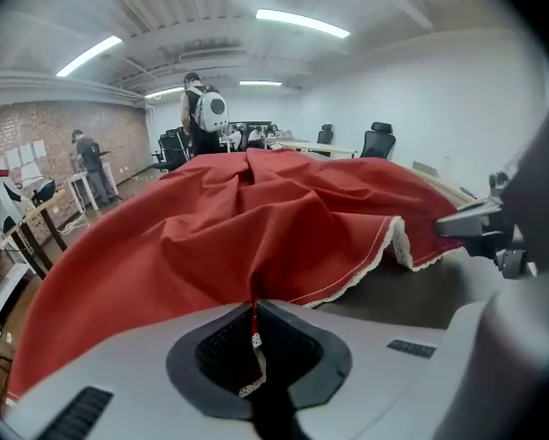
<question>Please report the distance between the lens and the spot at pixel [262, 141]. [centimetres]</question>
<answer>Roughly 501.2 centimetres.</answer>
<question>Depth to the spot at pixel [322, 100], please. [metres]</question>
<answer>Roughly 3.369 metres.</answer>
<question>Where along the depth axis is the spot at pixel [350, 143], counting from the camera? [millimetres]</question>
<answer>Roughly 2869 millimetres.</answer>
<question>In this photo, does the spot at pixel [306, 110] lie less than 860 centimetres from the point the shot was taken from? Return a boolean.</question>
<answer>True</answer>
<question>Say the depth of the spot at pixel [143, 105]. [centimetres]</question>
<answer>Roughly 319.9 centimetres.</answer>
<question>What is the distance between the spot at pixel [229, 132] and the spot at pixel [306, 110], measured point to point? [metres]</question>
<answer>Roughly 2.556 metres.</answer>
